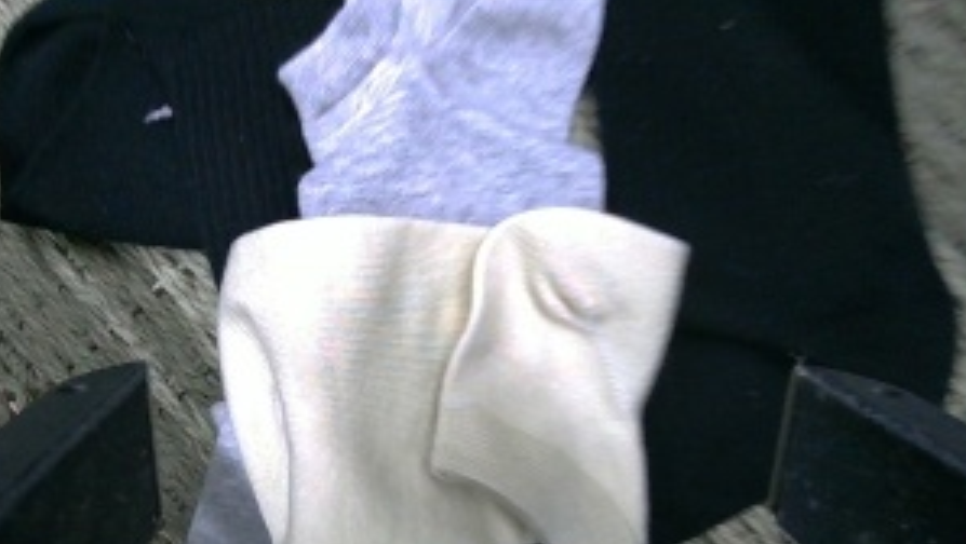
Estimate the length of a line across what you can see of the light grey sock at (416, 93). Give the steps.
True span: about 7.3 cm
Edges: (290, 93), (581, 93)
Apparent span = 581 - 290 = 291 px
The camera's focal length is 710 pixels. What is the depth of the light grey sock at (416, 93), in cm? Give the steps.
Distance = focal length * true span / apparent span = 710 * 7.3 / 291 = 17.8 cm
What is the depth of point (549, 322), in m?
0.16
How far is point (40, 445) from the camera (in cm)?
7.2
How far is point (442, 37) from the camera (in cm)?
16.4
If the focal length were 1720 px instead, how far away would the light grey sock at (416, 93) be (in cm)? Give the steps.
Distance = focal length * true span / apparent span = 1720 * 7.3 / 291 = 43.1 cm
